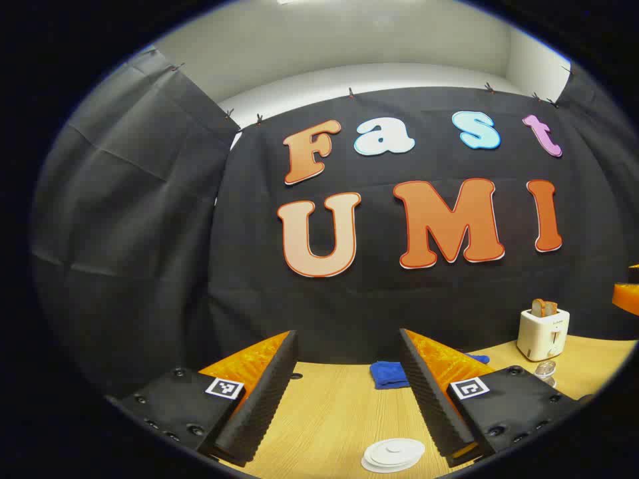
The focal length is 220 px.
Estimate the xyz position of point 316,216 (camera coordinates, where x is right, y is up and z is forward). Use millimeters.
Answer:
(-12, 95, 772)

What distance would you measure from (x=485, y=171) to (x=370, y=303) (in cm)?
68.6

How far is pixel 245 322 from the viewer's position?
785 millimetres

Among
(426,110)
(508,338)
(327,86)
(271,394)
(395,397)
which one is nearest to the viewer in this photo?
(271,394)

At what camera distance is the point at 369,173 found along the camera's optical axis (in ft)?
2.401

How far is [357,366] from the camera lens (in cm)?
66.8

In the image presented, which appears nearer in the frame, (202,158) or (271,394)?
(271,394)

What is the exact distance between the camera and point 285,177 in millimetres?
859

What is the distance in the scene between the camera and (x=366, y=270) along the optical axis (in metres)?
0.677

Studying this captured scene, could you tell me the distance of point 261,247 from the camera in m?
0.821

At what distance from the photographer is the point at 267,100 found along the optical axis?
104.8 cm

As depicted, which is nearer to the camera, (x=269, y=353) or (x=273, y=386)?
(x=273, y=386)

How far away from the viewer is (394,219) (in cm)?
66.5

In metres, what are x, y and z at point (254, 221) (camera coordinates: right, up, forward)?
(-0.269, 0.082, 0.847)

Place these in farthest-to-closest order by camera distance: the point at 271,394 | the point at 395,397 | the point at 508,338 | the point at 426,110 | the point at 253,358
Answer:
the point at 426,110, the point at 508,338, the point at 395,397, the point at 253,358, the point at 271,394

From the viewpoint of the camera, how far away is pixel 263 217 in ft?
2.774

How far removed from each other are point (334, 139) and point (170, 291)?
0.931 metres

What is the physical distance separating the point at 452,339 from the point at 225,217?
1.029 m

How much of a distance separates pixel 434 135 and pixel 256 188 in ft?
2.584

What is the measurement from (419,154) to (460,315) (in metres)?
0.675

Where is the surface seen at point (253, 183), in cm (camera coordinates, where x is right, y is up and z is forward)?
(-29.5, 28.0, 88.4)

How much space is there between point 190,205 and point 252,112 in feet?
2.641

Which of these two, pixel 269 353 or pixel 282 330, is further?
pixel 282 330
